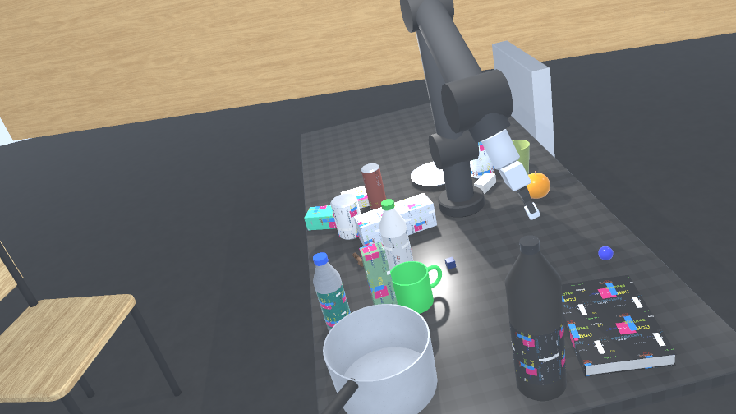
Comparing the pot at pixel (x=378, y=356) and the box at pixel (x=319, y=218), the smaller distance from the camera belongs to the pot.
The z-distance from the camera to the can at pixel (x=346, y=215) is 1.55 meters.
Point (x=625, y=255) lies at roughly 1.29 meters from the camera.
